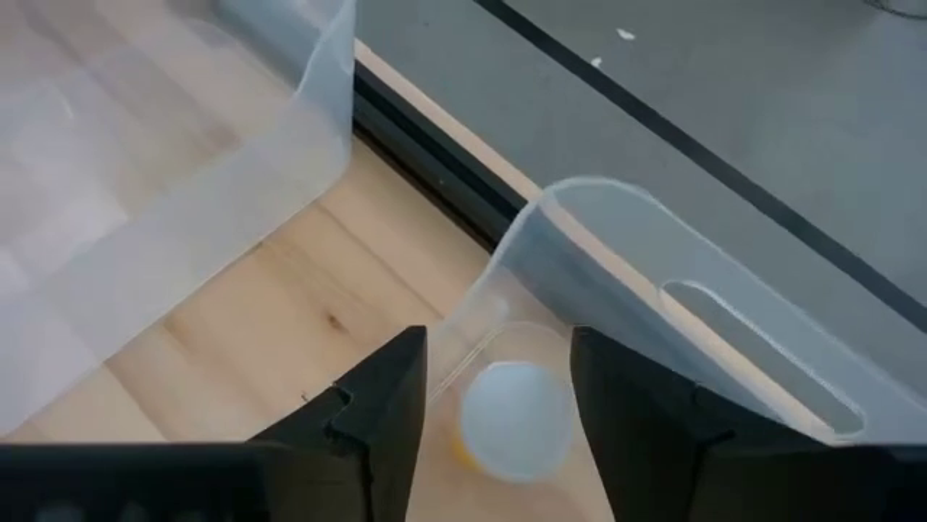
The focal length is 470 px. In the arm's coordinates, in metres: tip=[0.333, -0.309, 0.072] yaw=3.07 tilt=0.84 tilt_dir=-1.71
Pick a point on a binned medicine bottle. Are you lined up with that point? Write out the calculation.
Binned medicine bottle: pixel (516, 421)
Going straight down, the gripper lands at: (484, 386)
Gap right in the picture ≈ 0.010 m
Gap up in the picture ≈ -0.010 m
Picture right, in the arm's axes = (cos(yaw), sin(yaw)) = (cos(3.07), sin(3.07)) = (-0.997, 0.072)
Picture up, in the arm's axes = (-sin(yaw), cos(yaw)) = (-0.072, -0.997)
Move = gap right × picture right + gap up × picture up = 0.010 × (-0.997, 0.072) + (-0.010) × (-0.072, -0.997) = (-0.009, 0.011) m
Goal = tip + move = (0.333, -0.309) + (-0.009, 0.011) = (0.324, -0.298) m
Distance to move = √((-0.009)² + 0.011²) = 0.014 m
Lined up (within 0.02 m)? 0.014 < 0.02, so yes
